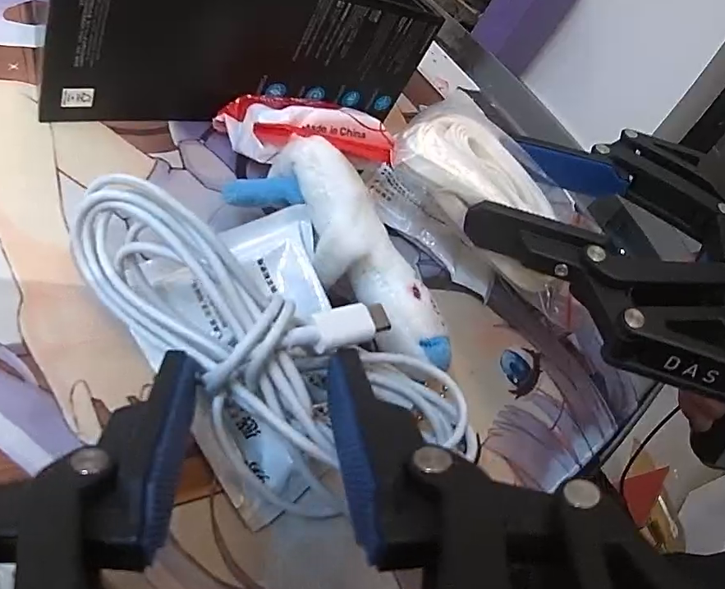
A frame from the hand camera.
Operator: Is it more than 12 centimeters from the camera to the black box at pixel [199, 34]?
Robot: Yes.
Operator: Determine whether the flat white packet at pixel [274, 264] is located at a distance greater than 29 centimeters from the camera.
Robot: No.
Operator: The spot at pixel [669, 318] — depth?
Robot: I'd estimate 13.6 centimeters.
Operator: Estimate depth: the red-and-white packet at pixel [315, 125].
Robot: Somewhere near 17.1 centimeters.
Operator: Pick the farther one: the spot at pixel [333, 379] or the spot at pixel [546, 1].
Robot: The more distant is the spot at pixel [546, 1].
Operator: How far from the camera would you say the spot at pixel [240, 257] is?
Robot: Around 15.1 centimeters.
Operator: How far away from the viewer does the spot at pixel [32, 296] sit?
Robot: Somewhere near 12.5 centimeters.
Operator: What is the depth value of the spot at pixel [461, 104]?
Robot: Maybe 34.9 centimeters.
